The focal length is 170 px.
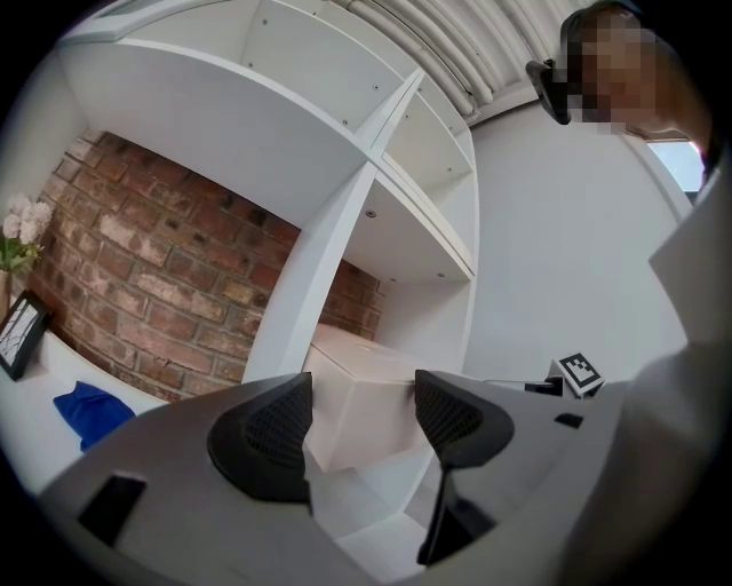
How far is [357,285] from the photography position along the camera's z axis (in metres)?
0.51

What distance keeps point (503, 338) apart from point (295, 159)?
672 millimetres

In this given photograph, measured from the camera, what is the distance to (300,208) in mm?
271

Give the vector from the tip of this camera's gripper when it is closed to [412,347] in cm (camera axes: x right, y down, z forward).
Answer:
(8.6, 6.0, 22.5)

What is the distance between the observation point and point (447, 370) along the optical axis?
0.858ft

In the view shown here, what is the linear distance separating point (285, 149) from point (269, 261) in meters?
0.26

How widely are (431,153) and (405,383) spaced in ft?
1.71

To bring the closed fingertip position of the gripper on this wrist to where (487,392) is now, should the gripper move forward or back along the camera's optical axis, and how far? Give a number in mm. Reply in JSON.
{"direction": "back", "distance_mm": 54}

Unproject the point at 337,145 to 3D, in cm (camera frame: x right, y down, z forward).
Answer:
(-2.8, -14.7, 14.3)

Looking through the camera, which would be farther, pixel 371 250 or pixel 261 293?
pixel 261 293

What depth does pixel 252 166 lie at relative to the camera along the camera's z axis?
19.0 centimetres

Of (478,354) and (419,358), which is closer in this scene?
(419,358)

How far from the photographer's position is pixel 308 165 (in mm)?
176

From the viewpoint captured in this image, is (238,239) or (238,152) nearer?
(238,152)

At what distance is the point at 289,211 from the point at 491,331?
2.160 feet

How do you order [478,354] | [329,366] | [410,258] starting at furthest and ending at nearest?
[478,354] → [410,258] → [329,366]

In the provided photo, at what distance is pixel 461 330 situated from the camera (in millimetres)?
272

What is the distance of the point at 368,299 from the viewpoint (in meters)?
0.53

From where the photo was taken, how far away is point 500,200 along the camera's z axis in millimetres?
607

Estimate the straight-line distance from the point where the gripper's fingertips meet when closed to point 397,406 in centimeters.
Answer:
2.7

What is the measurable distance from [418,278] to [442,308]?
0.08m

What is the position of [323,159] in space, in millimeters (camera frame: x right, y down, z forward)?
(-48, -149, 164)

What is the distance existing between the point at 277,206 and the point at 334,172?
163mm

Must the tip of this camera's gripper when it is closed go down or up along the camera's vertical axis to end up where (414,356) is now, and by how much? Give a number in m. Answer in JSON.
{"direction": "down", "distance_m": 0.075}

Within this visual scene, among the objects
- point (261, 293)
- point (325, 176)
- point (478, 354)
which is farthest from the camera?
point (478, 354)

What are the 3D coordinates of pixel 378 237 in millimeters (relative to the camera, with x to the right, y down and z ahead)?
(19, -84, 260)

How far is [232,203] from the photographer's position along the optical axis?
308mm
